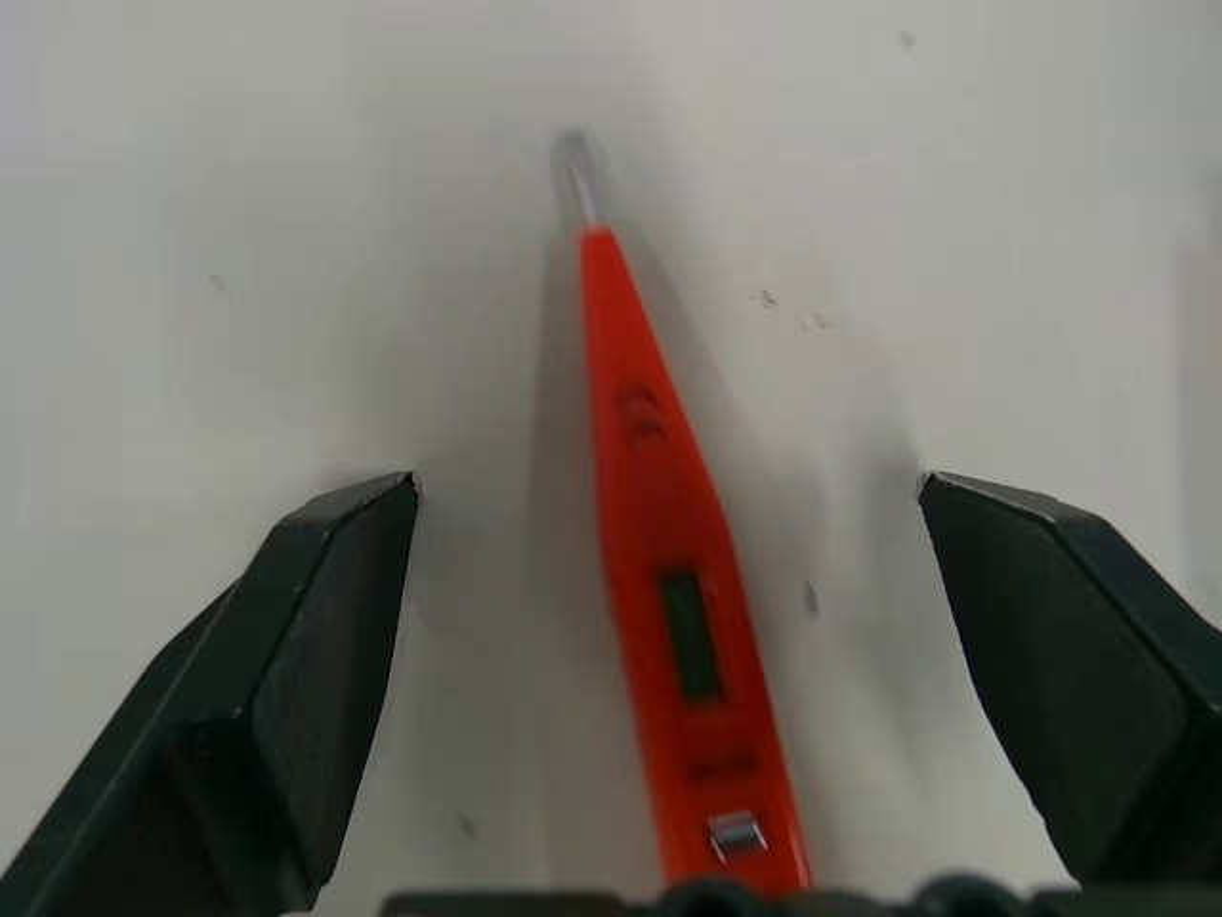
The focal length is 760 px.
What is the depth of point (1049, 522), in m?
0.077
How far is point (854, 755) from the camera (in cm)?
10.3
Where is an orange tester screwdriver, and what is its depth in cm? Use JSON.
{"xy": [707, 726], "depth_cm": 9.2}
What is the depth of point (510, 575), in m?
0.103
